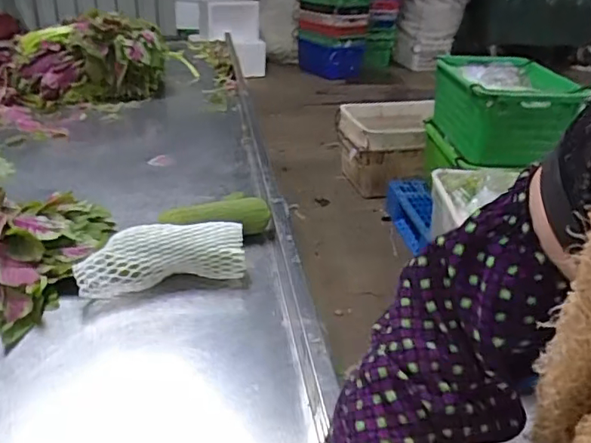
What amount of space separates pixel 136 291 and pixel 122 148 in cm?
58.3

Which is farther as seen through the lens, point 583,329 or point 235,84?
point 235,84

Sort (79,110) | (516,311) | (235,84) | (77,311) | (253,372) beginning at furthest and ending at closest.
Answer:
(235,84) → (79,110) → (77,311) → (253,372) → (516,311)

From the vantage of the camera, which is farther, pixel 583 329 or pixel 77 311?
pixel 77 311

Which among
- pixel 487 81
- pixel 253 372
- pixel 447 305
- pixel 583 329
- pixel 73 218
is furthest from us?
pixel 487 81

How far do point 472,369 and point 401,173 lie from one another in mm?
2256

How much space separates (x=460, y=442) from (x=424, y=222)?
197.8 cm

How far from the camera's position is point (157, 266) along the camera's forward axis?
0.700 metres

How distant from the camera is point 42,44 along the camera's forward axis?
123.5cm

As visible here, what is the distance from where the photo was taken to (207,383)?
0.570m

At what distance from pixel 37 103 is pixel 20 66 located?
0.095 meters

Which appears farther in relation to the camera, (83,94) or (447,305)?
(83,94)

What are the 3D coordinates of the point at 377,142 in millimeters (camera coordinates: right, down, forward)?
(390, -378, 2586)

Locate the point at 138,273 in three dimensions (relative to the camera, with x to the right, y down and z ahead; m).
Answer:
(-0.203, 0.067, 0.692)

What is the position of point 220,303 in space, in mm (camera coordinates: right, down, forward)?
(-99, 106, 705)

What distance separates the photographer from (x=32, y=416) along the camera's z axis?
0.540 m

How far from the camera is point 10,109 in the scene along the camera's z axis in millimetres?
1263

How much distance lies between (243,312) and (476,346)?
0.405 metres

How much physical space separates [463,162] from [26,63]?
147.0cm

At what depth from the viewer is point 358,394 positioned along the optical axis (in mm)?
375

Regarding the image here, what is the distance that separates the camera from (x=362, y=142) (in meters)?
2.575

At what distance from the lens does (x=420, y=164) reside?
8.333ft

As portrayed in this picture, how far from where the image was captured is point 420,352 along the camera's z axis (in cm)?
35.1
